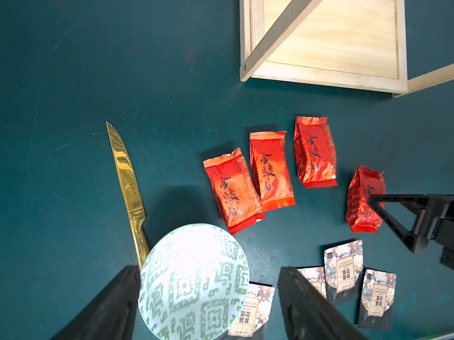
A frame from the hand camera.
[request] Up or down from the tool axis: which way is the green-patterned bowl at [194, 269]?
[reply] To aim directly at the green-patterned bowl at [194, 269], the end effector must shift, in its own frame, down.
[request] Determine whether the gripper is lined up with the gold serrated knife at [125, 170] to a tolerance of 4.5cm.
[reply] no
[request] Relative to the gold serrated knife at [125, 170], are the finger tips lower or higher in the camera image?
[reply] The finger tips are lower in the camera image.
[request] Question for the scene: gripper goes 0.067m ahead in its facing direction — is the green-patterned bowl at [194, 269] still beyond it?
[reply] yes
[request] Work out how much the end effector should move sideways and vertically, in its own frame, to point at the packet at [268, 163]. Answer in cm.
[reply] In the tool frame, pointing the fingers straight at the packet at [268, 163] calls for a shift of 8.0cm to the right and 2.7cm down.
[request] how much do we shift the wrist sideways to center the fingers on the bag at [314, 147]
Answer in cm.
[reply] Probably 15.2cm to the right.
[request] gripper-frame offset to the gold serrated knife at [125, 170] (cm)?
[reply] The TCP reaches the gold serrated knife at [125, 170] after a tool-frame translation of 10.4cm to the left, 2.3cm down and 15.0cm forward.
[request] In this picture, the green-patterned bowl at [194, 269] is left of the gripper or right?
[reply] I'd say left.
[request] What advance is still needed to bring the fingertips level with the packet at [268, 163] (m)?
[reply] About 0.178m.
